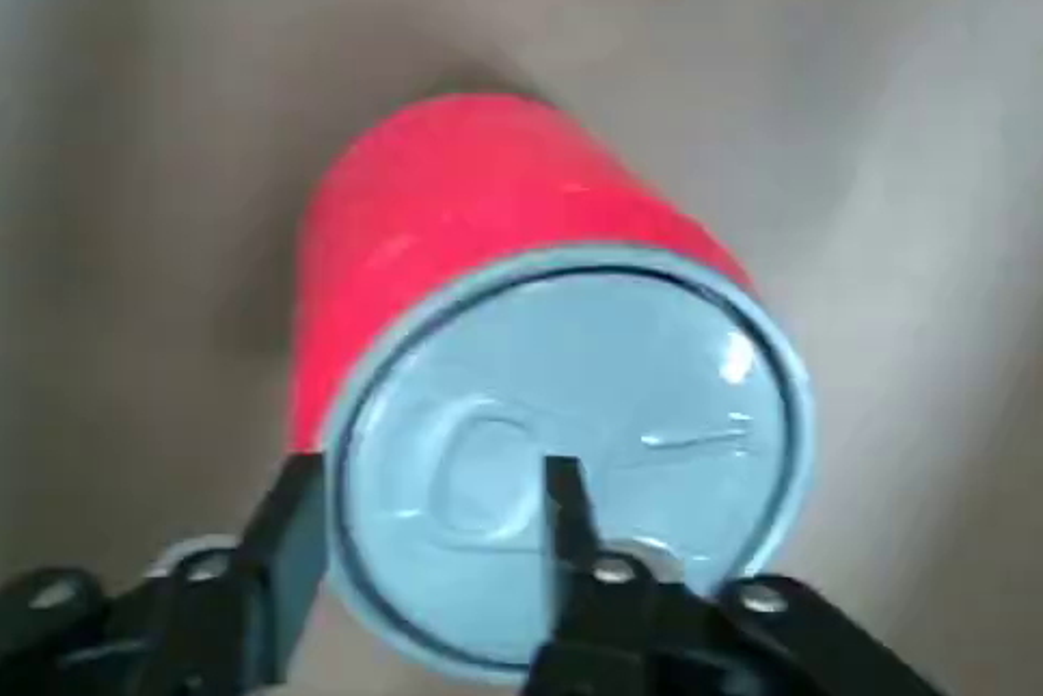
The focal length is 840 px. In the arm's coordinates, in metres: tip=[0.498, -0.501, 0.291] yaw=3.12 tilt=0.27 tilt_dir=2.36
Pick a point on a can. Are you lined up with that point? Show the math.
Can: at (508, 310)
Spot straight below the gripper: (388, 281)
Gap right in the picture ≈ 0.034 m
Gap up in the picture ≈ -0.003 m
Picture right, in the arm's axes = (cos(yaw), sin(yaw)) = (cos(3.12), sin(3.12)) = (-1.000, 0.022)
Picture up, in the arm's axes = (-sin(yaw), cos(yaw)) = (-0.022, -1.000)
Move = gap right × picture right + gap up × picture up = 0.034 × (-1.000, 0.022) + (-0.003) × (-0.022, -1.000) = (-0.034, 0.004) m
Target = tip + move = (0.498, -0.501) + (-0.034, 0.004) = (0.464, -0.497) m
Distance to move = √((-0.034)² + 0.004²) = 0.034 m
Lined up (within 0.02 m)? 0.034 ≥ 0.02, so no
